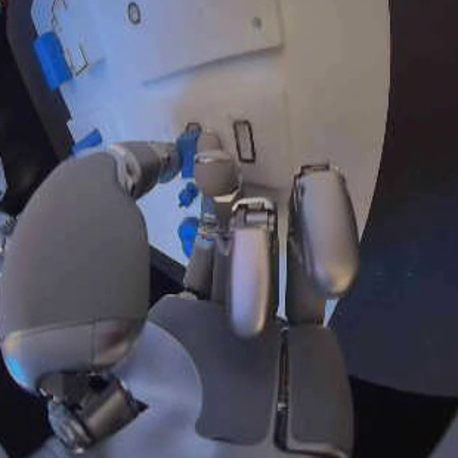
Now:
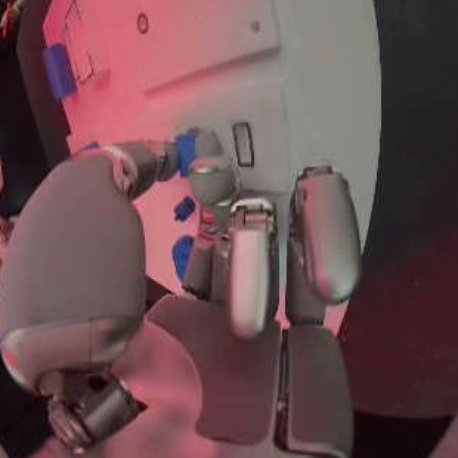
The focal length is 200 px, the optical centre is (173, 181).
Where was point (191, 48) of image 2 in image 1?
[187, 41]
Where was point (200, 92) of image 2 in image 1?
[199, 86]
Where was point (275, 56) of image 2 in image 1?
[278, 54]
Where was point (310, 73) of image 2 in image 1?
[315, 73]
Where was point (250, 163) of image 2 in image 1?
[251, 159]
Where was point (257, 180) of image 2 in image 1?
[258, 176]
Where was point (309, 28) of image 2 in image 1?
[315, 26]
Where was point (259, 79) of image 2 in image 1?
[260, 76]
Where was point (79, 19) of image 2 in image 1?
[66, 11]
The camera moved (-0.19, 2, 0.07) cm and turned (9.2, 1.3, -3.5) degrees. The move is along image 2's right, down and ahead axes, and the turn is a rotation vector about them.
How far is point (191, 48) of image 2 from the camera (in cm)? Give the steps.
Match in image 1: (187, 41)
Lens distortion: too large to triangulate
Depth by eye ≈ 11.5 cm
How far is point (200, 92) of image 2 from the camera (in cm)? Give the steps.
Match in image 1: (199, 86)
Lens distortion: too large to triangulate
Depth by eye ≈ 12.9 cm
